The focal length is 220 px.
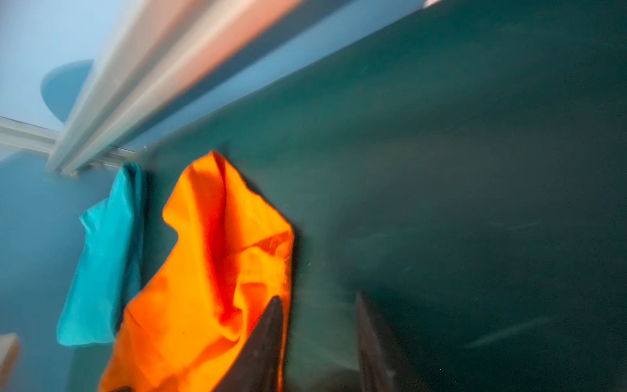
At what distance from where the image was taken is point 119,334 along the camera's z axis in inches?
8.19

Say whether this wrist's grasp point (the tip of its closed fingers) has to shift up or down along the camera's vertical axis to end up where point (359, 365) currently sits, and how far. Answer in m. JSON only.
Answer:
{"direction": "down", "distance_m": 0.019}

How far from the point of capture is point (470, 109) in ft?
0.286

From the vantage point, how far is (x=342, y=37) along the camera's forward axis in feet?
0.435

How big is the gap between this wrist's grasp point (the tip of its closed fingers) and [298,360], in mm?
38

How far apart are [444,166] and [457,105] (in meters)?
0.024

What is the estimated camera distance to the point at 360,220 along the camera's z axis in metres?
0.106

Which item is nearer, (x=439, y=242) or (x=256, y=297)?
(x=439, y=242)

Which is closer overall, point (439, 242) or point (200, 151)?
point (439, 242)

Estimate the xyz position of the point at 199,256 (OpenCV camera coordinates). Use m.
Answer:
(-0.075, 0.043, 0.145)

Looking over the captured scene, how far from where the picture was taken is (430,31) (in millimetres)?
104

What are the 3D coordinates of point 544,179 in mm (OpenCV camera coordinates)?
(74, -2, 71)

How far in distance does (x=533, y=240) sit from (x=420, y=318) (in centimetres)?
4.5

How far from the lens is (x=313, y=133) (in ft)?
0.449

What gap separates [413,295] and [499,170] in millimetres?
53

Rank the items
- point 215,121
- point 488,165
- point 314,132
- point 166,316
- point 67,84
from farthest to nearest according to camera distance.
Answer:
point 67,84 > point 215,121 > point 166,316 > point 314,132 > point 488,165

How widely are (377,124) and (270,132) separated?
0.084m

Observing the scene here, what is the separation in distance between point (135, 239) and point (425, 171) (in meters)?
0.325

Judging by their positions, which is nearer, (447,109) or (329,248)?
(447,109)

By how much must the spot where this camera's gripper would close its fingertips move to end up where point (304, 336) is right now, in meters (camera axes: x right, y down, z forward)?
(-0.003, 0.022, 0.018)

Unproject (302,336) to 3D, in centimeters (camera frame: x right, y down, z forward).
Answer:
(-0.6, 7.2, 11.3)

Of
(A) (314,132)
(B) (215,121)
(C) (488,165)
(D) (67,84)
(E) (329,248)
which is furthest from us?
(D) (67,84)

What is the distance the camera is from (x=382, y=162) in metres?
0.105

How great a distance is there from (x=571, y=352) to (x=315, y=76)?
0.157 metres

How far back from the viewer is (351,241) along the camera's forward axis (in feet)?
0.352

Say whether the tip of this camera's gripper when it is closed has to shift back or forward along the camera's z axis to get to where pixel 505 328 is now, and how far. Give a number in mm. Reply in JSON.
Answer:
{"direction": "back", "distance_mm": 25}

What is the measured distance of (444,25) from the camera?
0.100m
